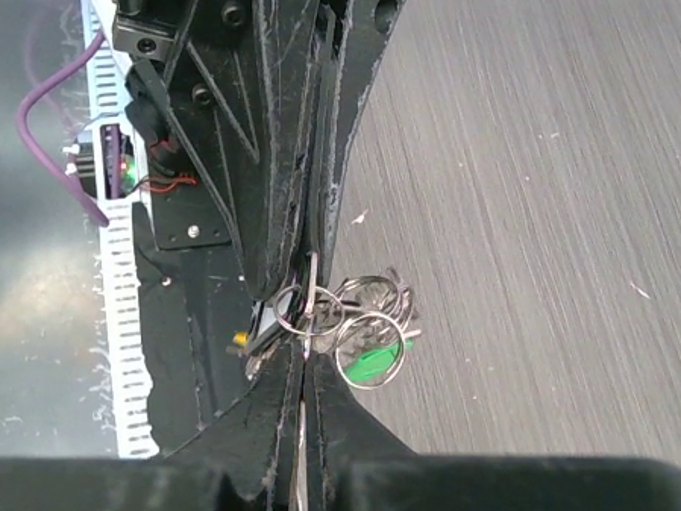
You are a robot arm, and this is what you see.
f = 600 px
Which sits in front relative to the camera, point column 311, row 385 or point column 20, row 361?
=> Point column 311, row 385.
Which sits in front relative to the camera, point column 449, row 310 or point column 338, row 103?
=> Point column 338, row 103.
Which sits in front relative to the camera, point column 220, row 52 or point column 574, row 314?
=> Point column 220, row 52.
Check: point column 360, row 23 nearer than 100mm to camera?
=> No.
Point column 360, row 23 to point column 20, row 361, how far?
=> Approximately 438mm.
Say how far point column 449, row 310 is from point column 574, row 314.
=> Approximately 127mm.
